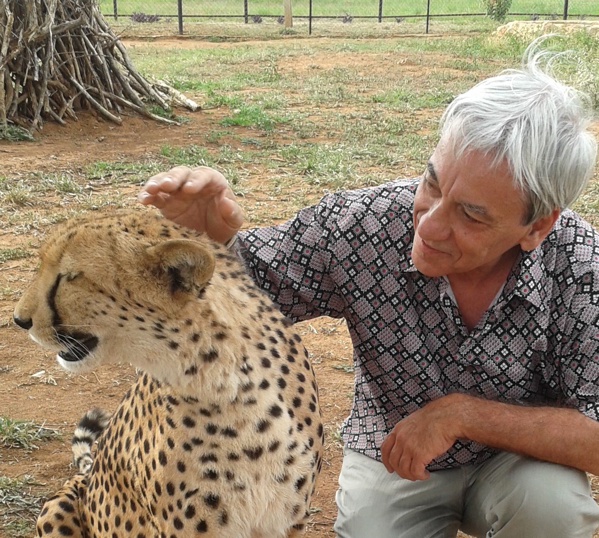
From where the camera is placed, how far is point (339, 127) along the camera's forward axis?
672 centimetres

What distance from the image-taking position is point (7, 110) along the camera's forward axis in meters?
6.38

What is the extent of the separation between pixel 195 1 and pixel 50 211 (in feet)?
63.2

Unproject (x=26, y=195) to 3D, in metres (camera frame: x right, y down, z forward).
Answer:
(-1.50, -0.40, 4.83)

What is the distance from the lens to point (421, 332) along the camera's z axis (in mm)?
1779

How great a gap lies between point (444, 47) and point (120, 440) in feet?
38.2

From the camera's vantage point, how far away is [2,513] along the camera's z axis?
7.70ft

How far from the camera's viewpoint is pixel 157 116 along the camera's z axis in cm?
691

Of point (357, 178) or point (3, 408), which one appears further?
point (357, 178)

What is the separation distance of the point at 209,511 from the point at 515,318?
700 millimetres

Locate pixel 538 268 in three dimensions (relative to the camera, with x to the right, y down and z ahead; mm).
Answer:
(468, -2, 1694)

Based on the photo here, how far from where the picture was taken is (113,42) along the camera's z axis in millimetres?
6826

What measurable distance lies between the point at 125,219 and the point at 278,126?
5.22m

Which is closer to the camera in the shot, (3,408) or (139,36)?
(3,408)

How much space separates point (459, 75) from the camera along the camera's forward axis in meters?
9.67

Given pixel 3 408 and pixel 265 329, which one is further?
pixel 3 408

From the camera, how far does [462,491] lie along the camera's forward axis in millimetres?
1862

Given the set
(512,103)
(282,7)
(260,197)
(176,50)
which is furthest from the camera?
(282,7)

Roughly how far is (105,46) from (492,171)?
5.82 metres

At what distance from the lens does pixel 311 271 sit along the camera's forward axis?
183cm

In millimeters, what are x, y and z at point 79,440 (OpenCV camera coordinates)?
(-563, 439, 2232)

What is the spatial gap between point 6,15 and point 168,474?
5293mm

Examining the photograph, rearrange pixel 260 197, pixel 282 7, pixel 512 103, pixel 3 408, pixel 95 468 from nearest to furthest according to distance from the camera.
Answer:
1. pixel 512 103
2. pixel 95 468
3. pixel 3 408
4. pixel 260 197
5. pixel 282 7
